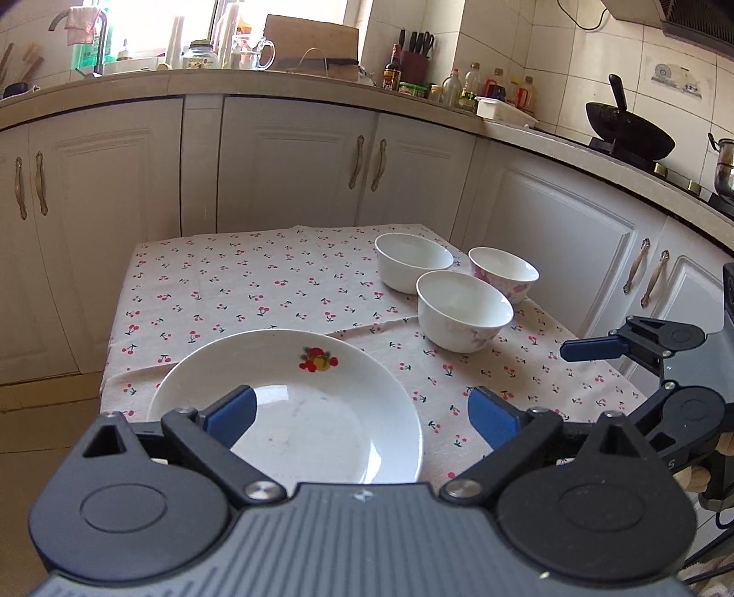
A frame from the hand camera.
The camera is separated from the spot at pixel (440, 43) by 1.01 metres.
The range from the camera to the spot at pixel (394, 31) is 1.02 metres.
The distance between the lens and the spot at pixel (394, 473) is 0.20 metres.
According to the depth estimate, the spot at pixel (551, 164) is 0.74 metres from the camera.
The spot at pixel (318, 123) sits 0.70 metres from the camera.
